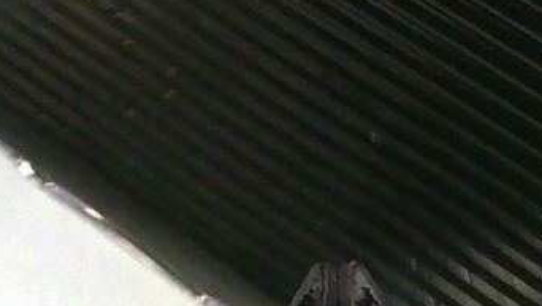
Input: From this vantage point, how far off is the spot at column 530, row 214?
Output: Around 14 cm.
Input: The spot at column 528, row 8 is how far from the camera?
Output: Around 14 cm.
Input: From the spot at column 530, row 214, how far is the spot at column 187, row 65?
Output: Around 9 cm.
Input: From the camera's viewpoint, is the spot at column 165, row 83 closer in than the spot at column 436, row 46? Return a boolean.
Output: False
